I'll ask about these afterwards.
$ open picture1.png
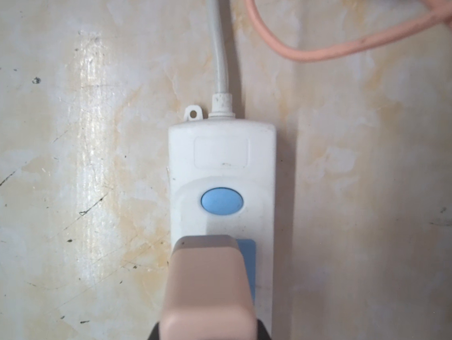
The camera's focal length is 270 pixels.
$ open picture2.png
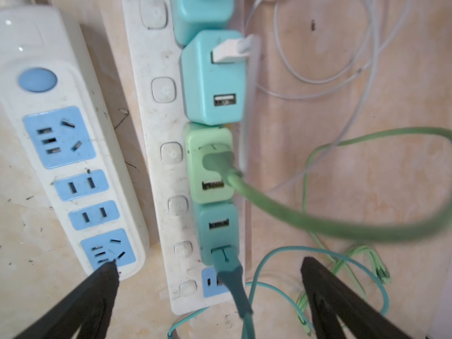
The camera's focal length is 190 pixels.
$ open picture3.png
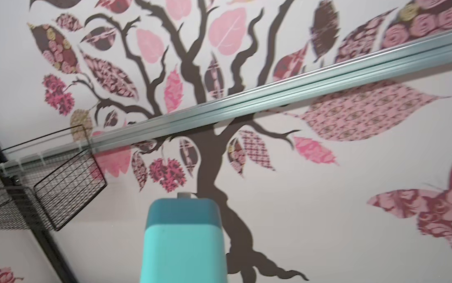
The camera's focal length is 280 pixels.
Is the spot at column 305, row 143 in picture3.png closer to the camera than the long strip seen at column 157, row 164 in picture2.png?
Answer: no
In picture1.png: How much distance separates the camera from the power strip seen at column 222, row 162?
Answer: 4.9 in
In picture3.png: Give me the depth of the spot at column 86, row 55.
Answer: 19.9 in
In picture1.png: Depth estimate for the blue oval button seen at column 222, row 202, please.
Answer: 5.0 in
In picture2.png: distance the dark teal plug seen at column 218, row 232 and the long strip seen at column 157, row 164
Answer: 2.6 in
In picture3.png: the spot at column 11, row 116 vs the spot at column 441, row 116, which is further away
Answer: the spot at column 11, row 116
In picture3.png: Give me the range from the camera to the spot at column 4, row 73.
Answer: 22.4 in
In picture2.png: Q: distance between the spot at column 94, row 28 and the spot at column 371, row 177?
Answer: 12.7 in
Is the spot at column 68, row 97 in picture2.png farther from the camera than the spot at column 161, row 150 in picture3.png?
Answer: no
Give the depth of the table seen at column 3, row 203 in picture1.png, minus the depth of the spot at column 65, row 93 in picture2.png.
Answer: 1.8 in
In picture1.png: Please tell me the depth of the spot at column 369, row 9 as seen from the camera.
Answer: 5.8 in
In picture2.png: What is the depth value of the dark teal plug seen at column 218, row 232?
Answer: 4.6 in
